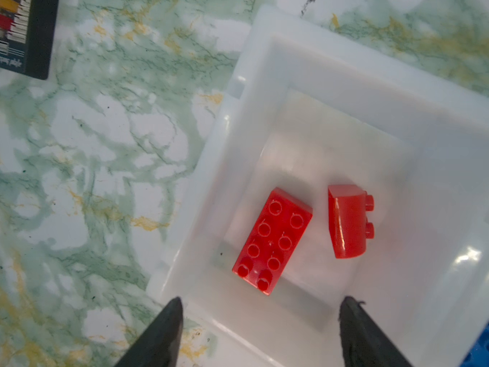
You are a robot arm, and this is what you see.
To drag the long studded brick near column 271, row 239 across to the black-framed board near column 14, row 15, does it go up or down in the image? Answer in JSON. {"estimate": "up"}
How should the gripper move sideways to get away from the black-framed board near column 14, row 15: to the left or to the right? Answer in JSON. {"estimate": "right"}
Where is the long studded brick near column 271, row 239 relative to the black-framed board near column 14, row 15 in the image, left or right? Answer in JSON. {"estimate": "right"}
